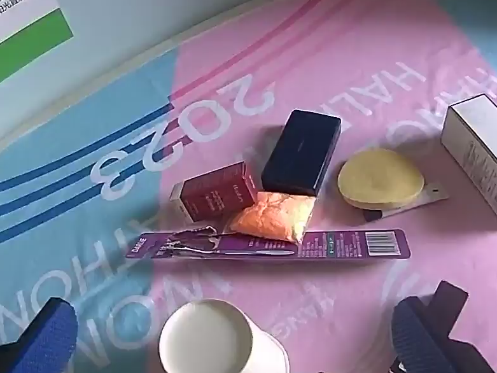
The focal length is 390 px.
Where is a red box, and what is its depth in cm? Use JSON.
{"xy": [214, 191], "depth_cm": 31.9}
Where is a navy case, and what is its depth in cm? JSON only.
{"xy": [301, 153], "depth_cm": 34.5}
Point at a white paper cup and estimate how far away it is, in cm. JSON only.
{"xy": [227, 359], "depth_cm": 19.0}
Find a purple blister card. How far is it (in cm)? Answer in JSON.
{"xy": [272, 246], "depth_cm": 30.5}
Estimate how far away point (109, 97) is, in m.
0.503
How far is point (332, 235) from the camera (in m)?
0.309
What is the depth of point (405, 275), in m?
0.278
